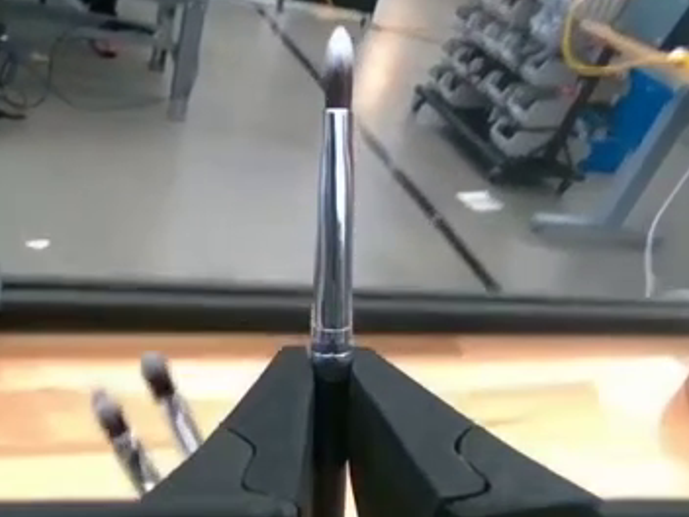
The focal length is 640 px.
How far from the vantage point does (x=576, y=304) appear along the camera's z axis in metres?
0.433

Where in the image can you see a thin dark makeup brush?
[329,206]

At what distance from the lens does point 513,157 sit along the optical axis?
10.069ft

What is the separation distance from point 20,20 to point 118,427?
3075 mm

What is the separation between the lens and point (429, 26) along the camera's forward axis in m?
4.790

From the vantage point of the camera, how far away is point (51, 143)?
2.200 m

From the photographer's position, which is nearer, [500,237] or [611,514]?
[611,514]

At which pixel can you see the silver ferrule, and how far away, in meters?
(329,335), 0.101 meters

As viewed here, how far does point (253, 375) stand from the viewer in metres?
0.298

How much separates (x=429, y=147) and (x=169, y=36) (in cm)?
137.9

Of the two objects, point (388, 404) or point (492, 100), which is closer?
point (388, 404)

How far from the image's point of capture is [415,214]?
2.610m

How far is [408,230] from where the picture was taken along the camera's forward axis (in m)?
2.471

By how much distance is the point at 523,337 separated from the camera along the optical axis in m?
0.406

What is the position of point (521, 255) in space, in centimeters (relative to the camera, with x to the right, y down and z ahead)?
(68.1, -1.0, 256.3)

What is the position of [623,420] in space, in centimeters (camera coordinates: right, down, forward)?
(15.2, 8.9, 36.5)

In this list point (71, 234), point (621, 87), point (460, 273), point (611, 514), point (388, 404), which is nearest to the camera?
point (611, 514)

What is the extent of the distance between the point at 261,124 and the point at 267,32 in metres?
1.547

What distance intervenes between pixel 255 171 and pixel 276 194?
0.574 ft
